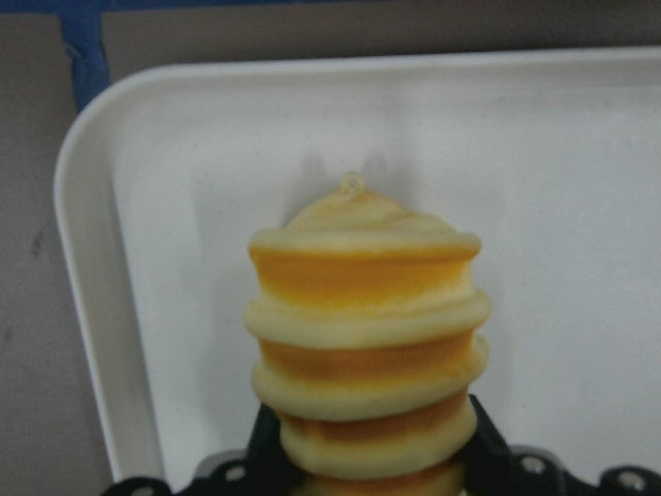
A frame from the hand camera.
Q: From where this photo was taken, how far away is the point at [469, 433]?
[1] 12 centimetres
[2] 18 centimetres
[3] 28 centimetres
A: 1
Q: From where this photo was taken, how far away is the point at [124, 321]?
[1] 7 centimetres
[2] 29 centimetres
[3] 14 centimetres
[4] 3 centimetres
A: 3
Q: From where this photo was taken, how far away is the point at [239, 347]?
[1] 15 centimetres
[2] 26 centimetres
[3] 8 centimetres
A: 1
Q: From where this photo was taken, how far away is the point at [139, 90]?
[1] 11 centimetres
[2] 5 centimetres
A: 1
Q: From where this photo was taken, how far away is the point at [509, 244]?
[1] 14 centimetres
[2] 45 centimetres
[3] 26 centimetres
[4] 8 centimetres
A: 1
